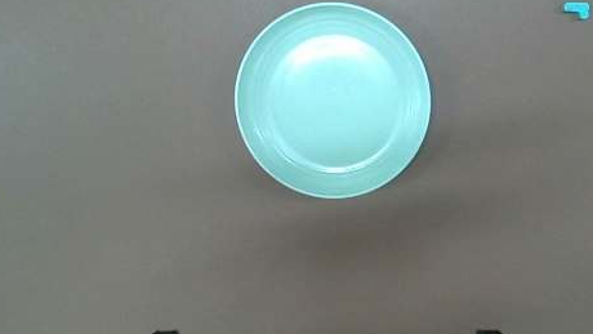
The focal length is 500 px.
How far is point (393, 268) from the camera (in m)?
0.562
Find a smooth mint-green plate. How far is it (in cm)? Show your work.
Location: (333, 101)
Opposite edges: (235, 100), (429, 100)
Size in the image = 429 - 235 = 194 px
Physical size: about 19.7 cm
Distance from the camera = focal length * physical size / size in the image = 500 * 19.7 / 194 = 50.8 cm
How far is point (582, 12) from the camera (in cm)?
50.2
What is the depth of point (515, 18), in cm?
50.9
